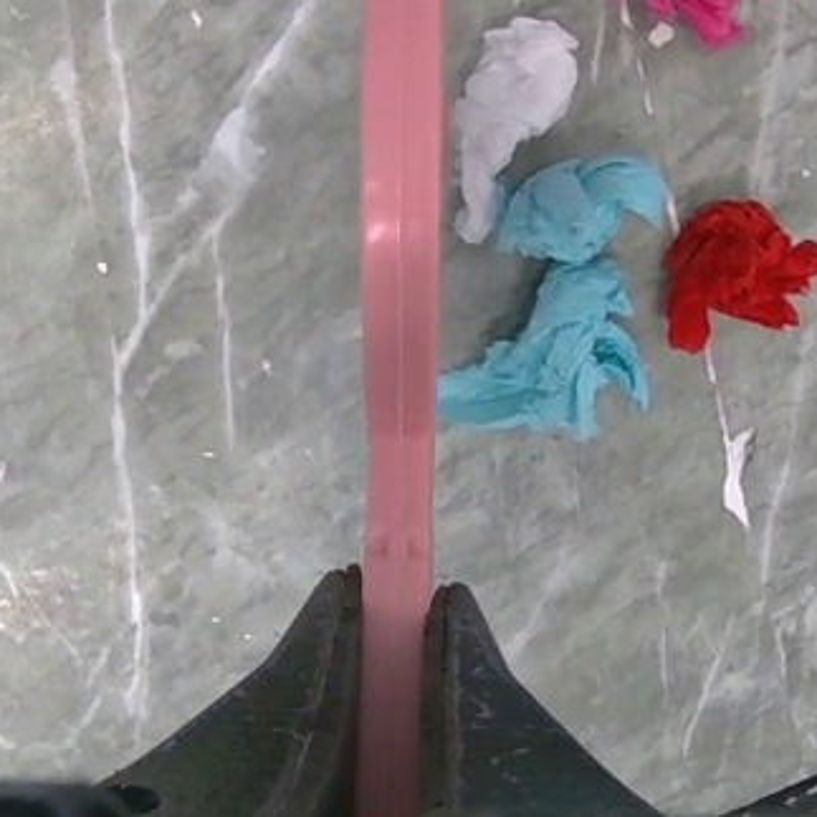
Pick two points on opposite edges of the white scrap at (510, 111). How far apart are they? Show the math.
Real size ≈ 5.8 cm
Edges: (460, 233), (548, 20)
Apparent size = √((548 − 460)² + (233 − 20)²) = 230 px
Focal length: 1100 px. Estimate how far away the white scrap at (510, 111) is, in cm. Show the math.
Depth = focal length × real size ÷ apparent size = 1100 × 5.8 ÷ 230 = 27.7 cm
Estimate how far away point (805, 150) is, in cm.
32.0
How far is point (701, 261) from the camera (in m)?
0.300
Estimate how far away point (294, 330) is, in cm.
30.2
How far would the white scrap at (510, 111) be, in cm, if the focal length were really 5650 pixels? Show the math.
Depth = focal length × real size ÷ apparent size = 5650 × 5.8 ÷ 230 = 142.5 cm
